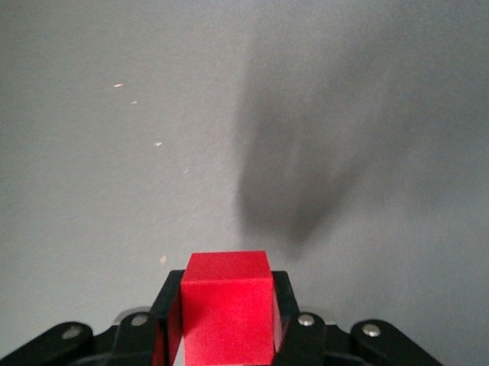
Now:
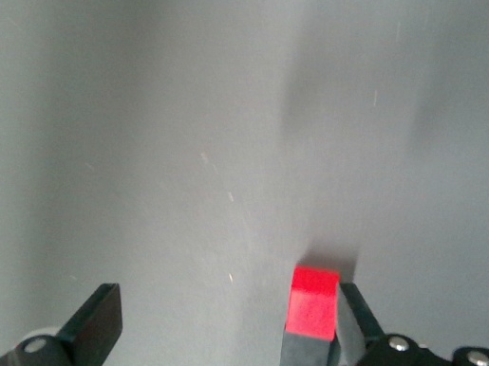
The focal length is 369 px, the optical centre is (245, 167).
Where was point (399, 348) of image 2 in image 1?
on the gripper
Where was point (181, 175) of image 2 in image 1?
[90, 110]
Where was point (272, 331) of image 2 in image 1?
hidden
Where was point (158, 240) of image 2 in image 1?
[63, 204]
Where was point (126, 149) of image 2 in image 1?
[8, 70]
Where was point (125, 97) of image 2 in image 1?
out of view
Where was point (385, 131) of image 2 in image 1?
[396, 38]
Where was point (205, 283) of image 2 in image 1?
[131, 265]
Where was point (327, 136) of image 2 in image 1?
[305, 46]
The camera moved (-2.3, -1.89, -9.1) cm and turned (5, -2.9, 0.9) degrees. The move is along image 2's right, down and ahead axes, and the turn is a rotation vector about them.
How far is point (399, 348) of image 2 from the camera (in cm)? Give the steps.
In image 1: it moves with the camera, so can't triangulate
Depth ≈ 10.1 cm
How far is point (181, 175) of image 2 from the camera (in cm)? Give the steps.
In image 1: (90, 110)
Lens distortion: small
Corrected for the turn = (90, 110) rotated by (-5, 2.9, -0.9) degrees = (112, 146)
Parallax in x = 112 - 181 = -69 px
Pixels from centre = 112 - 245 = -133 px
Depth = (focal length * move right - pixels from centre * move ahead) / parallax = (369 * (-2.3) - (-133) * (-9.1)) / (-69) = (-848.7 - 1210.3) / (-69) = -2059 / (-69) = 29.8 cm
